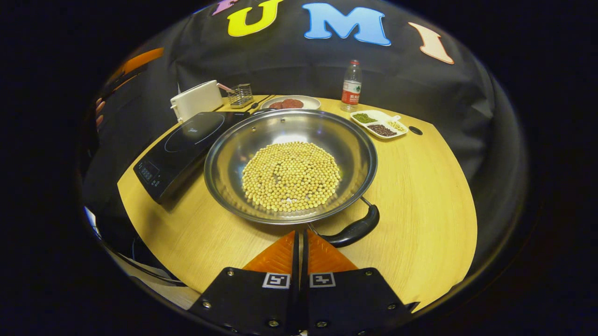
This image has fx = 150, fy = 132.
### How far apart are the spot at pixel (416, 192) and the spot at pixel (306, 261) in real space, point to point? Answer in a sentence.
The 3D distance between the spot at pixel (416, 192) and the spot at pixel (306, 261) comes to 26.7 cm.

### Can you estimate how far the spot at pixel (221, 130) is from the spot at pixel (245, 168)? Answer in a sentence.
The vector from the spot at pixel (245, 168) to the spot at pixel (221, 130) has a length of 15.3 cm.

### How much larger is the depth of the spot at pixel (416, 192) than that of the spot at pixel (306, 261)? Answer in a sentence.
Relative to the camera, the spot at pixel (416, 192) is deeper than the spot at pixel (306, 261) by 13.7 cm.

### Along the camera's viewing axis, how much farther is the spot at pixel (229, 114) than the spot at pixel (335, 171)? Answer in a sentence.
The spot at pixel (229, 114) is farther from the camera than the spot at pixel (335, 171) by 13.7 cm.

### Which sits in front relative to the camera, the spot at pixel (221, 130) or the spot at pixel (245, 168)? Answer in a sentence.
Looking at the spot at pixel (221, 130) and the spot at pixel (245, 168), the camera sits closer to the spot at pixel (245, 168).

